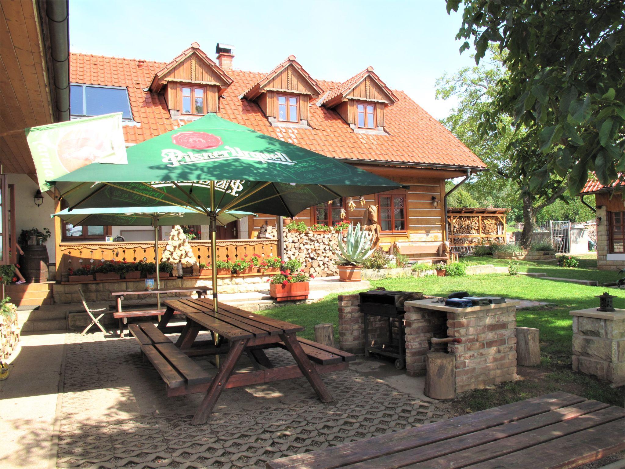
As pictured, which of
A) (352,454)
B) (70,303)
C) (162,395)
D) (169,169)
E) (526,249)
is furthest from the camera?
(526,249)

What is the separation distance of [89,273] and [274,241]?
4471 mm

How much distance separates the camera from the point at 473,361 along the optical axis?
173 inches

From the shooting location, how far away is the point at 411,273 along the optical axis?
13.6 m

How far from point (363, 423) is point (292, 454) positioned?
74 cm

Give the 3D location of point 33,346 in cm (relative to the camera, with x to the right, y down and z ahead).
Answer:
(-429, 172, 729)

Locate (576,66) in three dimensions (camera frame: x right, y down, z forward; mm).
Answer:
(2050, -1302, 3686)

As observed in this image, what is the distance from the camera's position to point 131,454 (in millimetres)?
3309

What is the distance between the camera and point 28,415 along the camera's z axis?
13.6 feet

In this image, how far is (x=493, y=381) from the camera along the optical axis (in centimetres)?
452

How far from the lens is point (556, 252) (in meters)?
26.1

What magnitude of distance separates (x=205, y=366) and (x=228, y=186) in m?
2.26

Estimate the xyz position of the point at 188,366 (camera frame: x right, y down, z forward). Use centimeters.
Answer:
(-106, 112, 404)

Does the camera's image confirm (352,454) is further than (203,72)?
No

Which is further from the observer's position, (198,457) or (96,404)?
(96,404)

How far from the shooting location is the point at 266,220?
14117 mm

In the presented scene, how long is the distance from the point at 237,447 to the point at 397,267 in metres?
11.0

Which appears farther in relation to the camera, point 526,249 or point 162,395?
point 526,249

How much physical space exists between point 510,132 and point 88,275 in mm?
20019

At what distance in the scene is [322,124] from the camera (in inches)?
624

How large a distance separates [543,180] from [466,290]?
26.6ft

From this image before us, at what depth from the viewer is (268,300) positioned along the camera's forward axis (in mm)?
10422

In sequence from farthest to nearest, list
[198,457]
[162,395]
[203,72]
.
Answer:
[203,72] > [162,395] > [198,457]
